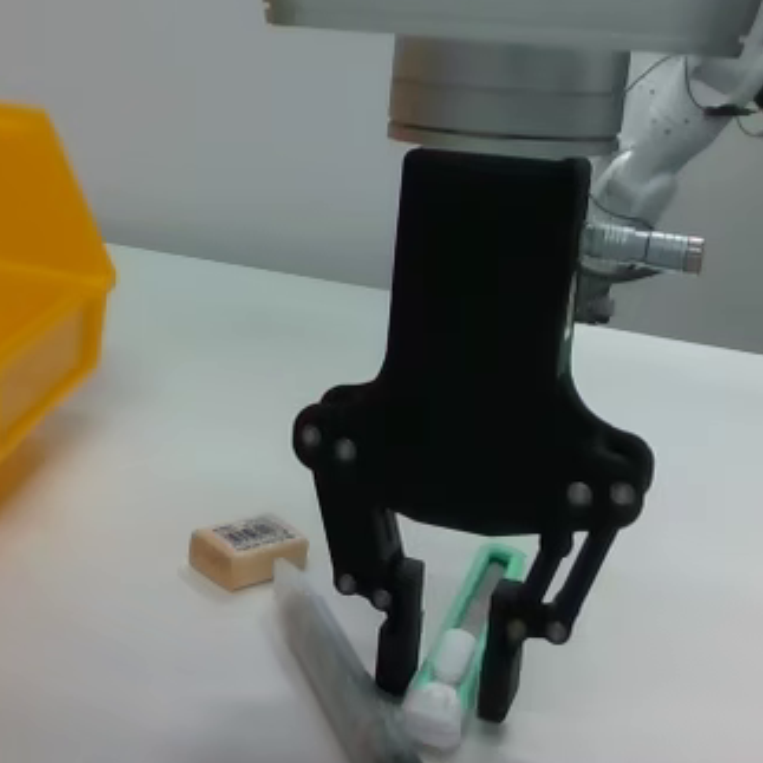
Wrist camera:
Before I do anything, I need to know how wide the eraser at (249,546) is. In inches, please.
Looks like 0.8 in.
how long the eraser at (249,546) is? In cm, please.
It's 3.9 cm long.
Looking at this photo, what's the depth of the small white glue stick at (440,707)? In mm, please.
Depth: 374 mm.
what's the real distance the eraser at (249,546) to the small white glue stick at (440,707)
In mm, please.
Best guess: 93 mm.
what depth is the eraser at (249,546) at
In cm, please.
I'd estimate 45.1 cm.
